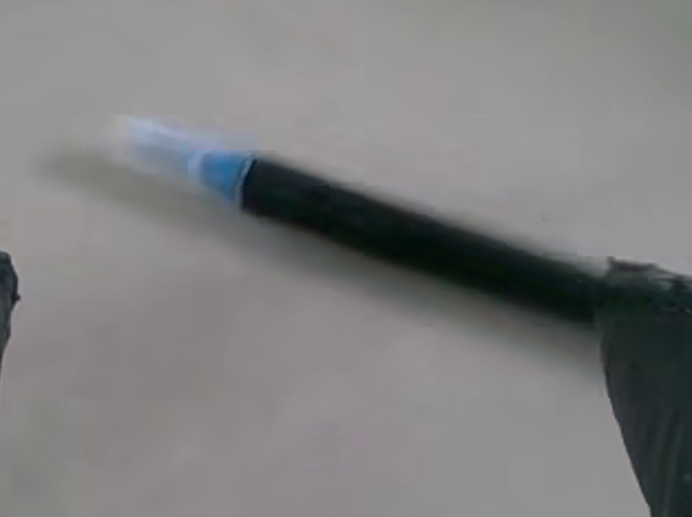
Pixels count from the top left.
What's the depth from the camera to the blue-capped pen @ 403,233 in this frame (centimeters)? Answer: Estimated at 17.7 centimeters.
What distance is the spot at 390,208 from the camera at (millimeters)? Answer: That's 180 millimeters.
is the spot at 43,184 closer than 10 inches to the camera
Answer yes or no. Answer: yes
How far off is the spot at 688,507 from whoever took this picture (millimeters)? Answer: The depth is 87 millimeters.
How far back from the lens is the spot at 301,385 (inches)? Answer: Estimated at 6.1 inches.
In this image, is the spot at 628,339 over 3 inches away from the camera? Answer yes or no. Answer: yes
